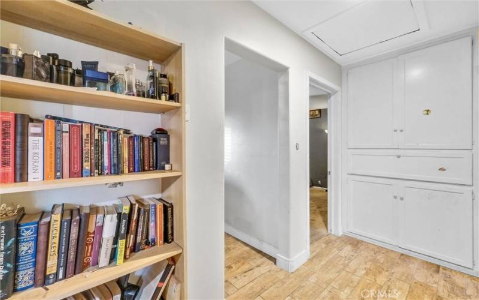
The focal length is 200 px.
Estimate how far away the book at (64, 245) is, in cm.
73.9
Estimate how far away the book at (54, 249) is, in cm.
72.1
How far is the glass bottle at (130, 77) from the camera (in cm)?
92.8
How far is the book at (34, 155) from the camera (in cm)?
70.0
